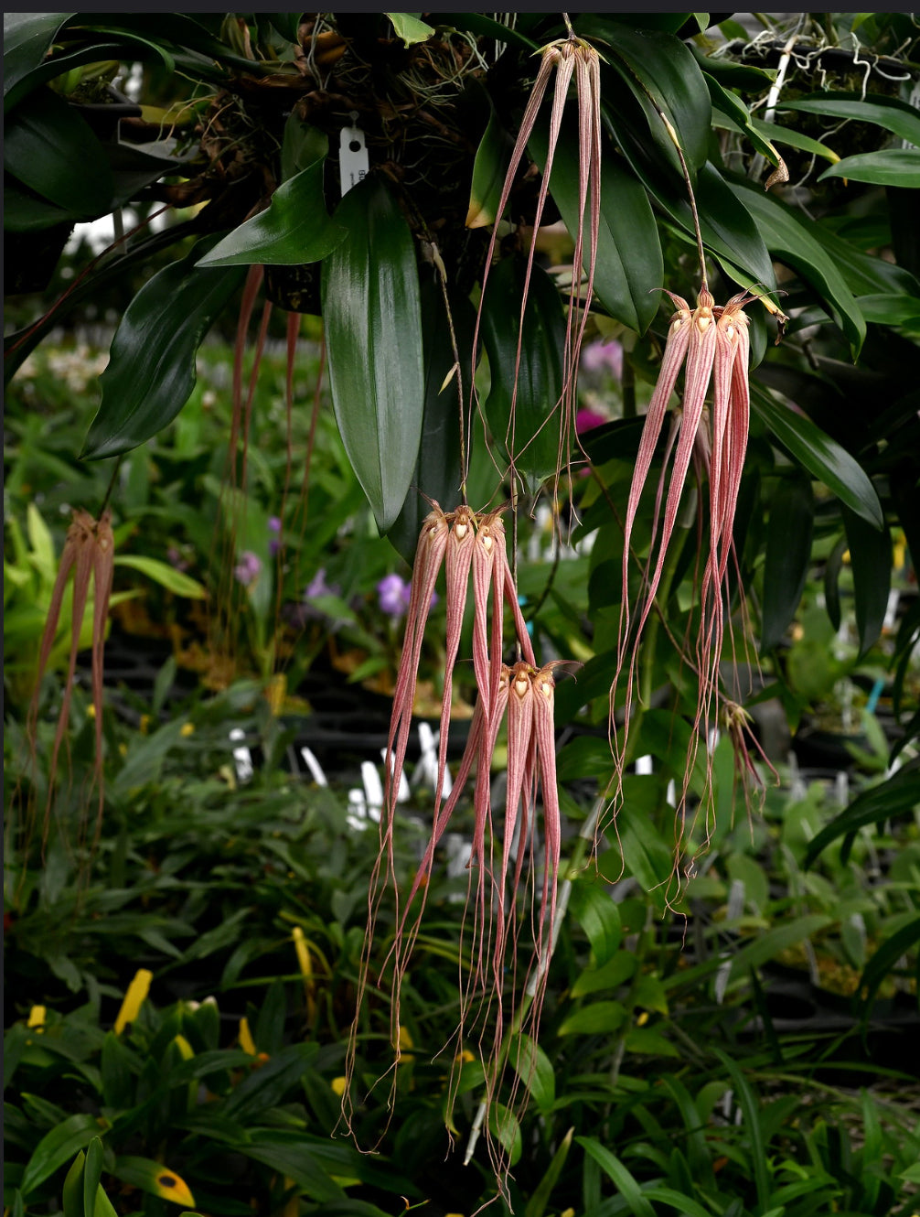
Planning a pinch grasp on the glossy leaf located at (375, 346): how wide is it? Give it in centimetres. The glossy leaf located at (375, 346): about 4.5 cm.
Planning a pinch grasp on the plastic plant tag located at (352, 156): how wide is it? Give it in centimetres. The plastic plant tag located at (352, 156): about 1.4 cm.
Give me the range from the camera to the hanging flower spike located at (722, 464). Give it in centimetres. It's about 76.6 cm away.
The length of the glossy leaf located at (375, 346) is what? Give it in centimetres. Approximately 16.7 cm.
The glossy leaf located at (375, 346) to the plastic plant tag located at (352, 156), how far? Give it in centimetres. Roughly 12.3 cm in a straight line.
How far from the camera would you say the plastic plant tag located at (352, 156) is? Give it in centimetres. Somewhere near 89.5 cm.
